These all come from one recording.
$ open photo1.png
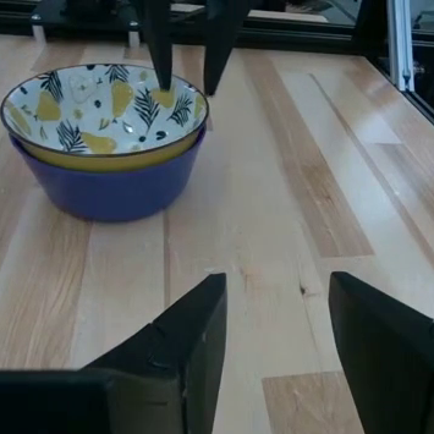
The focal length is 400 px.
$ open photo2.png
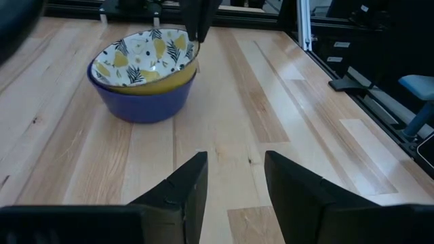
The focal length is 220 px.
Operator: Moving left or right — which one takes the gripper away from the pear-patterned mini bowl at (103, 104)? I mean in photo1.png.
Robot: right
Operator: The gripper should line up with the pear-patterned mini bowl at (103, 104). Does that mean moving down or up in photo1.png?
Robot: up
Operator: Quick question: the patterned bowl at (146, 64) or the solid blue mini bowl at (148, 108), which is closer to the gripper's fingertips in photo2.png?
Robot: solid blue mini bowl
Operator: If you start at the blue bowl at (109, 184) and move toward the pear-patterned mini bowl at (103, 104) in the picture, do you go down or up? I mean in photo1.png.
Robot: up
